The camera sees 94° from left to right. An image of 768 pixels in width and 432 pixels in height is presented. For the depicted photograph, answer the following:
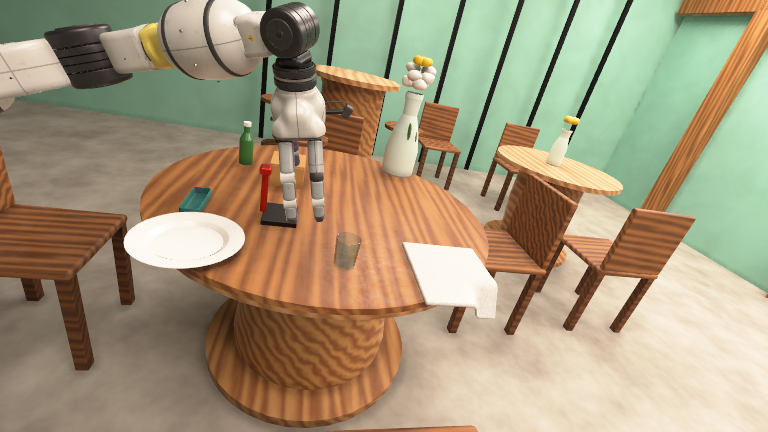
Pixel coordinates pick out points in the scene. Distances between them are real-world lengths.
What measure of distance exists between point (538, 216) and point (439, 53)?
2.946 meters

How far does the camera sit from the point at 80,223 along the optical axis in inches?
54.41

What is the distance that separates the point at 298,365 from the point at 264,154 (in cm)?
94.0

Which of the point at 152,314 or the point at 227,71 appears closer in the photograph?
the point at 227,71

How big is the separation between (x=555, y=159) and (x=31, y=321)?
10.487ft

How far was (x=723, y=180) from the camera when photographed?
3.791 meters

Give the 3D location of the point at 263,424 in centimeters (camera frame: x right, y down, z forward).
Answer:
(-44.2, 76.5, 130.9)

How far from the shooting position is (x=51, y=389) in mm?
1262

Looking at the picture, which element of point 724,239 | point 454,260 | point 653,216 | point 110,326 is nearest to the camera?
point 454,260

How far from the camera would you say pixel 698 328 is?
2535mm

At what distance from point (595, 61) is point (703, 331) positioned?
3.437m

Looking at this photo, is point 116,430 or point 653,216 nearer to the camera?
point 116,430

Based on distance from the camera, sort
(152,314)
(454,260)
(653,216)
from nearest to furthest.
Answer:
(454,260)
(152,314)
(653,216)

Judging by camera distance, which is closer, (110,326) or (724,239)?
(110,326)

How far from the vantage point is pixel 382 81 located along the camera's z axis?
2.710 meters

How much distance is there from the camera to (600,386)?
1835mm

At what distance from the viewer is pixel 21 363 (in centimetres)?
131.9

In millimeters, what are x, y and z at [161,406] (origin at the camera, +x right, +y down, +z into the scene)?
(-804, 688, 1289)

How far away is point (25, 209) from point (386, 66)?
11.047 feet

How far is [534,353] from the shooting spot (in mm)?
1949

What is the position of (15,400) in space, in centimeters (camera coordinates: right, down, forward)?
(-124.5, 62.3, 120.6)

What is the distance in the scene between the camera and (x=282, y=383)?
138.7cm

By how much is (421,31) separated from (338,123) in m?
2.305
